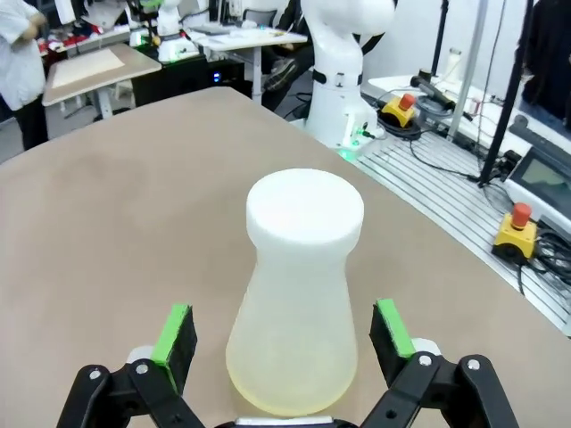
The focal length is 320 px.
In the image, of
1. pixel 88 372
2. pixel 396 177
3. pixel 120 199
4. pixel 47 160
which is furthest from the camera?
pixel 396 177

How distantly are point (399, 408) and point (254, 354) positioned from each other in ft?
0.376

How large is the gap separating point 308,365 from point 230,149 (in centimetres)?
40.0

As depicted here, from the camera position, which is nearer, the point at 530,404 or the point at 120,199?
the point at 530,404

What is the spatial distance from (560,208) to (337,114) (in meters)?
0.585

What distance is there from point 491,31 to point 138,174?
7.790 feet

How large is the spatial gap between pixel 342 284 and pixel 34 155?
67.3cm

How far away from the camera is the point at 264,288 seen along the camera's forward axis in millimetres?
149

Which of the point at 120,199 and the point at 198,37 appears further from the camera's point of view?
the point at 198,37

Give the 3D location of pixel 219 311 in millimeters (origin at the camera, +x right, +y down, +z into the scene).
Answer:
(-59, 84, 285)

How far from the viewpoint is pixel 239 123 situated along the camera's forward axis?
0.571 m

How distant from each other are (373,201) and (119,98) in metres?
3.522

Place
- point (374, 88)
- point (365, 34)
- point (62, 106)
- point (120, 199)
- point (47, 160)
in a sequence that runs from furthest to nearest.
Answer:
point (62, 106)
point (374, 88)
point (365, 34)
point (47, 160)
point (120, 199)

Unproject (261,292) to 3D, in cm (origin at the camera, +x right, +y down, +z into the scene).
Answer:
(-1.1, 3.5, 15.2)

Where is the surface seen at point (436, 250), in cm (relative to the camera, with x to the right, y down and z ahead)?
(17.8, 3.5, 34.8)

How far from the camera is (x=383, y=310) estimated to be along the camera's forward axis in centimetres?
12.6

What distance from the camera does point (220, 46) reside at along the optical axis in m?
1.533

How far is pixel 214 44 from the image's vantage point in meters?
1.577

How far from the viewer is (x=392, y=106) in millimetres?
842

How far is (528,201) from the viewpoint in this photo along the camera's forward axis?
57.9 cm

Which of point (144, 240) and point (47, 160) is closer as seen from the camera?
point (144, 240)

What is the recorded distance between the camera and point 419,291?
0.304m

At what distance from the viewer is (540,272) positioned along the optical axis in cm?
48.3
